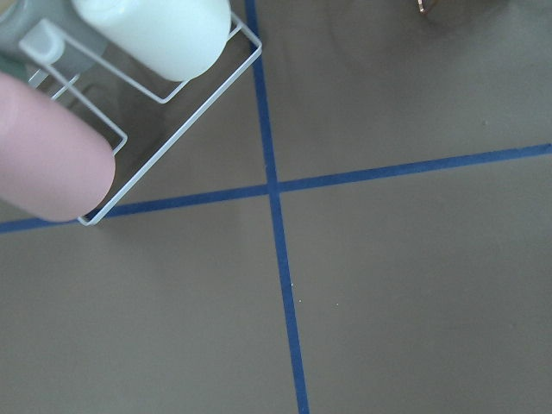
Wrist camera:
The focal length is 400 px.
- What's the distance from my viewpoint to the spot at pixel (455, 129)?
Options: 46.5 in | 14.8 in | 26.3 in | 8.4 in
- 14.8 in
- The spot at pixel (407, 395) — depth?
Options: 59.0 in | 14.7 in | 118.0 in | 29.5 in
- 14.7 in
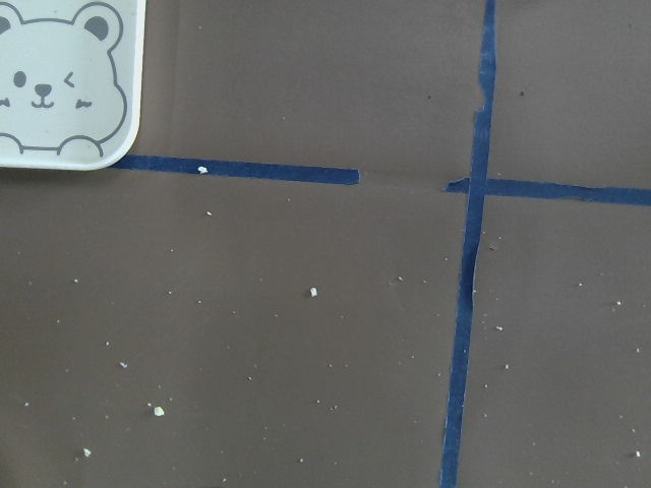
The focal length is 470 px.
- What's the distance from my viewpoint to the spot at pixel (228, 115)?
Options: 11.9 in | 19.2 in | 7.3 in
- 11.9 in
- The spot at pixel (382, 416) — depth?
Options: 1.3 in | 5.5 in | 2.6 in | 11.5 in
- 11.5 in
